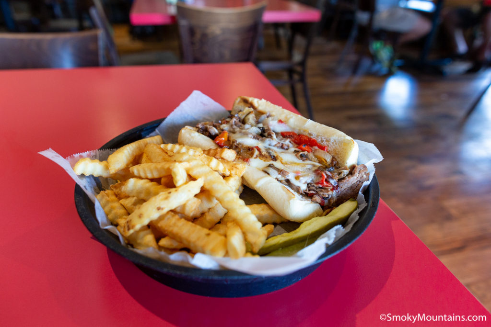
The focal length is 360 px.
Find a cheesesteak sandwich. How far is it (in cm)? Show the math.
Location: (286, 157)
Endpoints: (184, 127), (358, 190)
Apparent span = sqrt((358 - 184)^2 + (190 - 127)^2) = 185 px
Real span: about 17.5 cm
Distance from the camera = focal length * real span / apparent span = 360 * 17.5 / 185 = 34.1 cm
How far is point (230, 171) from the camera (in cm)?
29.8
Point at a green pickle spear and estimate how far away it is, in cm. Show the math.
Location: (309, 230)
Endpoints: (260, 254), (356, 205)
Apparent span = sqrt((356 - 260)^2 + (254 - 205)^2) = 108 px
Real span: about 8.1 cm
Distance from the camera = focal length * real span / apparent span = 360 * 8.1 / 108 = 27.0 cm
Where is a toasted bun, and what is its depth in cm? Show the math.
Location: (306, 128)
Endpoints: (239, 96), (357, 153)
Apparent span = sqrt((357 - 239)^2 + (153 - 96)^2) = 131 px
Real span: about 13.2 cm
Distance from the camera = focal length * real span / apparent span = 360 * 13.2 / 131 = 36.3 cm
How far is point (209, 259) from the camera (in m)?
0.23
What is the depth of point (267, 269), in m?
0.21
